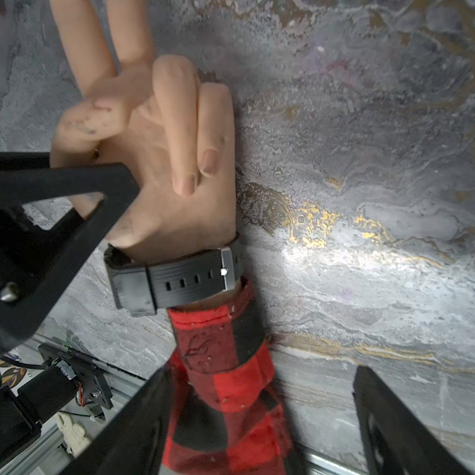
[request] If I wanted my jaws lined up with the buckle, how far would I slide sideways?
[reply] left: 0.9 inches
[request] In the wrist camera image, what side-to-side and up-down translation aligns the tool tip with the watch?
[reply] left: 1.9 inches, up: 0.0 inches
[request] Give the depth of the watch relative to the camera.
[reply] 5.8 inches
[request] How deep is the buckle relative to the fingertips, in the gripper's pointing direction?
[reply] 2.6 inches
